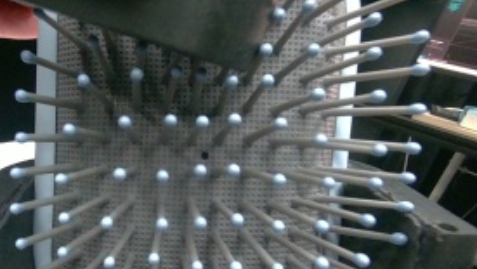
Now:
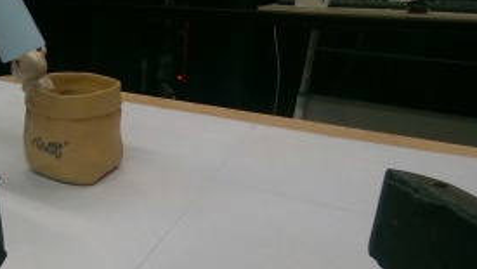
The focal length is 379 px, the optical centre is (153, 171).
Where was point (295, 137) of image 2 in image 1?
out of view
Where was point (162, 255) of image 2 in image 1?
out of view
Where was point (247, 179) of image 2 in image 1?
out of view
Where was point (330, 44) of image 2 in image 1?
[475, 167]
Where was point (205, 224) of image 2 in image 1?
out of view
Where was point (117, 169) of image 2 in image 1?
out of view
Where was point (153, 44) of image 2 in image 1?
hidden
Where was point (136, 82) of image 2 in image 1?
hidden
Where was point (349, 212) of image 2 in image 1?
out of view
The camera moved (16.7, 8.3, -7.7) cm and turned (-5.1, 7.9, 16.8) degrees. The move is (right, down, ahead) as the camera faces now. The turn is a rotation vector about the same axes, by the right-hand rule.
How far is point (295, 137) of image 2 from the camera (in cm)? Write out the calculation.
In image 1: out of view, so can't triangulate
Depth by eye ≈ 40.7 cm
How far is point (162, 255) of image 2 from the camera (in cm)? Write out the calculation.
In image 1: out of view, so can't triangulate
Depth by eye ≈ 23.5 cm
